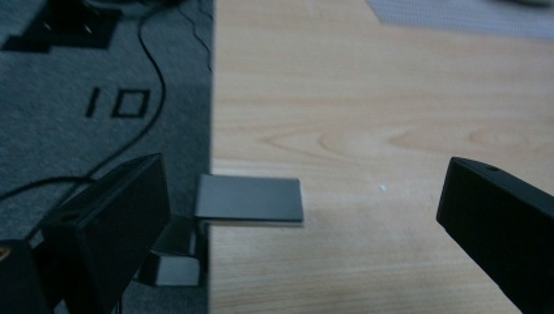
Give the pixel coordinates of the grey metal bracket.
[250, 199]
What is the distance between the camera and the surface at [140, 67]? Write numbers in words.
One hundred eleven centimetres.
What depth would a depth sensor at the camera report for the surface at [118, 64]? Write numbers in words.
One hundred ten centimetres.
